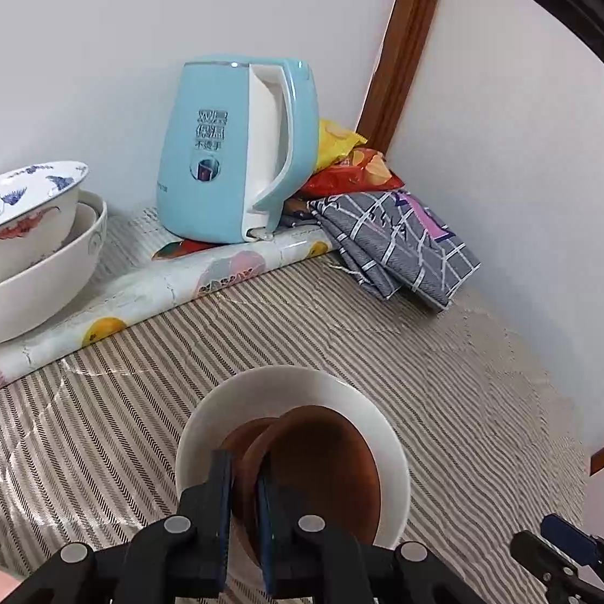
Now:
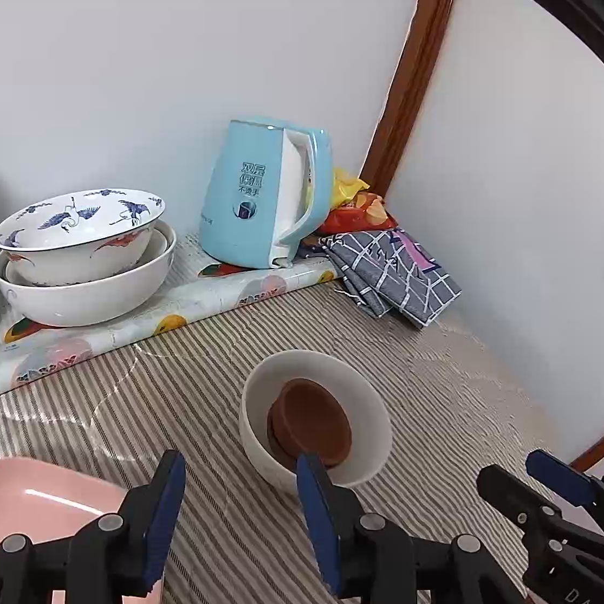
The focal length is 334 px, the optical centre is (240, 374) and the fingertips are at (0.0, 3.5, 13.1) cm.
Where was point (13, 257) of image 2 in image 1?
out of view
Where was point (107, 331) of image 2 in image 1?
[22, 348]
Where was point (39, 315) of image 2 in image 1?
out of view
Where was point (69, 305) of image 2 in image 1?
out of view
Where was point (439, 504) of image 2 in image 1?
[462, 552]
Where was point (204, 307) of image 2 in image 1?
[150, 303]
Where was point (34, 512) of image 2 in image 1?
out of view
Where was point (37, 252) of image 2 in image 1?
out of view
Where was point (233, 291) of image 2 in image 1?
[191, 277]
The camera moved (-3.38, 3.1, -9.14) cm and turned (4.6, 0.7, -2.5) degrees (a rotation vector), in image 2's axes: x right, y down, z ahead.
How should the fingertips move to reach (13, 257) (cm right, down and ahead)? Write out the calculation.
Same point in image 1: out of view, so can't triangulate
Depth by eye ≈ 22.6 cm
Right of the camera ≈ -19.7 cm
Down from the camera ≈ -10.2 cm
From the fingertips = (right, down, depth) − fingertips = (-19.7, -10.2, 22.6) − (0.0, 3.5, 13.1) = (-19.7, -13.7, 9.5) cm
Between the fingers? no
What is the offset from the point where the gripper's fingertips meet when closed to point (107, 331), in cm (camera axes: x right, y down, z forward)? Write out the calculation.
Same point in image 1: (22, 348)
Lens distortion: too large to triangulate
Depth by eye ≈ 29.2 cm
Right of the camera ≈ -12.5 cm
Down from the camera ≈ -4.0 cm
From the fingertips = (right, down, depth) − fingertips = (-12.5, -4.0, 29.2) − (0.0, 3.5, 13.1) = (-12.5, -7.5, 16.1) cm
Between the fingers? no
